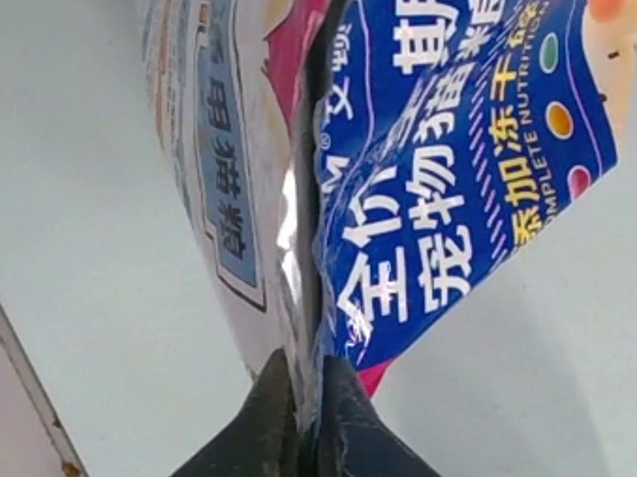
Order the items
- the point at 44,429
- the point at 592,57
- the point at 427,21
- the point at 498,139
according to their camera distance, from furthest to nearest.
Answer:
the point at 44,429, the point at 592,57, the point at 498,139, the point at 427,21

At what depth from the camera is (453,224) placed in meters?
0.20

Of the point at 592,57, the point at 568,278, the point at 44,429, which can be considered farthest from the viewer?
the point at 44,429

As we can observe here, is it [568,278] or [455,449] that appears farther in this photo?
[455,449]

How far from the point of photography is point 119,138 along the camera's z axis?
0.43 metres

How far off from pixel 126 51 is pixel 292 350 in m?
0.32

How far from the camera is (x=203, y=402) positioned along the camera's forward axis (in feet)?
1.52

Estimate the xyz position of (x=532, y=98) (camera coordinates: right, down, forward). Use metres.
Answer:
(0.059, -0.039, 0.225)

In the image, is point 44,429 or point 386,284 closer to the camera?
point 386,284

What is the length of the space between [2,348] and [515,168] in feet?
1.22

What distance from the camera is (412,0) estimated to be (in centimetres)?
16.0

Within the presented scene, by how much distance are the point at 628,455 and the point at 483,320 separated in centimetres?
10.7

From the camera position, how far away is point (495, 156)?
0.701 feet

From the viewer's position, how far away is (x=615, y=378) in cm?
41.2

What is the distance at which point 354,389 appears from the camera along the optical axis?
12.0 centimetres

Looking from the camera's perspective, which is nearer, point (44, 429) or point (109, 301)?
point (109, 301)

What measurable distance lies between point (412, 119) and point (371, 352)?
53 mm

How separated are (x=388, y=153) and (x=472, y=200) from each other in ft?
0.13

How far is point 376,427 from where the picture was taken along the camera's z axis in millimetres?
104

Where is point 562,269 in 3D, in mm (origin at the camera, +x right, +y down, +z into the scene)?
(122, 16, 402)

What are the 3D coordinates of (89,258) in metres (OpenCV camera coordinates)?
(-0.128, 0.011, 0.453)

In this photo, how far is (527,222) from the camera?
0.22 meters

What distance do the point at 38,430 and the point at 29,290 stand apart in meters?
0.10
